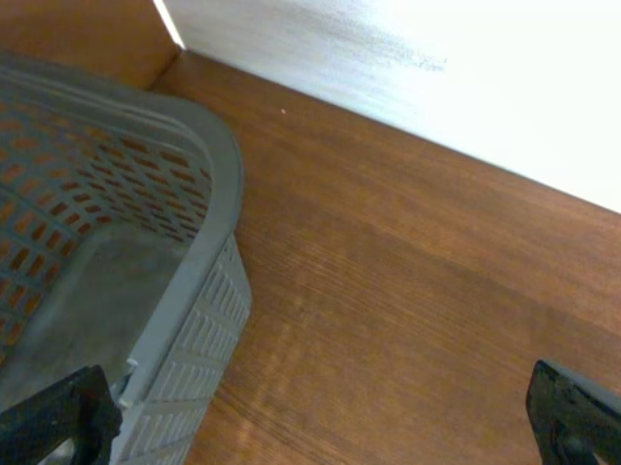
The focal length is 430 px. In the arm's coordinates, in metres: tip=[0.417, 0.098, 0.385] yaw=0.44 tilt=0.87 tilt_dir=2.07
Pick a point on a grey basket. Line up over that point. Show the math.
Grey basket: at (66, 168)
Spot straight below the gripper: (343, 413)
Offset right in the image ~ -0.276 m
Offset up in the image ~ 0.223 m
Image right, in the arm's axes = (cos(yaw), sin(yaw)) = (cos(0.44), sin(0.44)) = (0.905, 0.426)
Image up, in the arm's axes = (-sin(yaw), cos(yaw)) = (-0.426, 0.905)
Move = offset right * image right + offset up * image up = -0.276 * (0.905, 0.426) + 0.223 * (-0.426, 0.905) = (-0.345, 0.084) m
Goal = tip + move = (0.417, 0.098) + (-0.345, 0.084) = (0.072, 0.182) m
Distance to move = sqrt((-0.345)**2 + 0.084**2) = 0.355 m
Lined up to begin with (within 0.02 m)? 0.355 >= 0.02, so no
